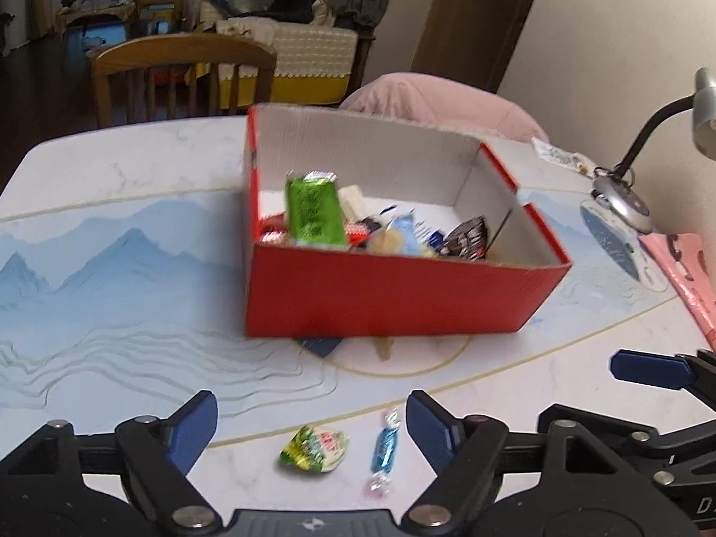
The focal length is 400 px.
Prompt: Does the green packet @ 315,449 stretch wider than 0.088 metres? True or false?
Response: False.

